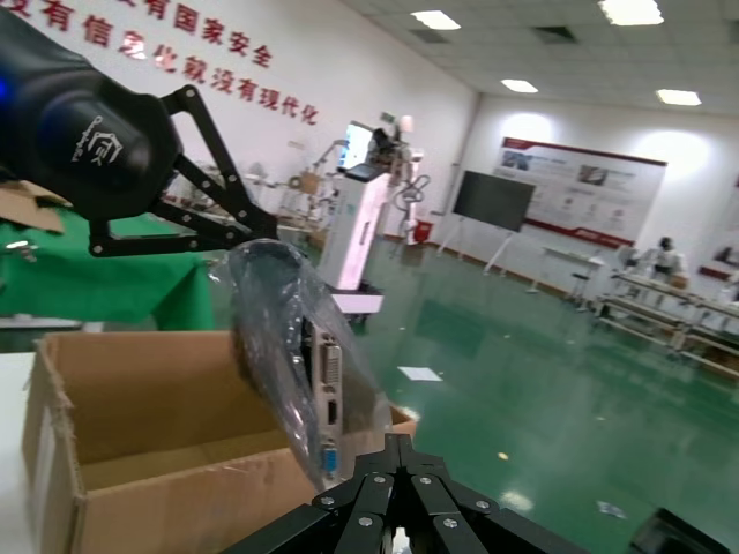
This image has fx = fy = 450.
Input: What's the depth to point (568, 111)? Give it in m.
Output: 6.86
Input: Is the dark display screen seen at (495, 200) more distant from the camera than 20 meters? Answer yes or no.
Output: no
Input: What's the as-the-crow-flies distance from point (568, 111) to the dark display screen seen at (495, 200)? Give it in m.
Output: 1.73
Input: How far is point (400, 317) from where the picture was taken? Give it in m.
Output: 4.04
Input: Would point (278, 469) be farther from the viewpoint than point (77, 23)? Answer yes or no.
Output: no
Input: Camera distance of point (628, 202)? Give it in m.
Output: 6.24
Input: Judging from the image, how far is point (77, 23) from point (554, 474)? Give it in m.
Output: 5.94
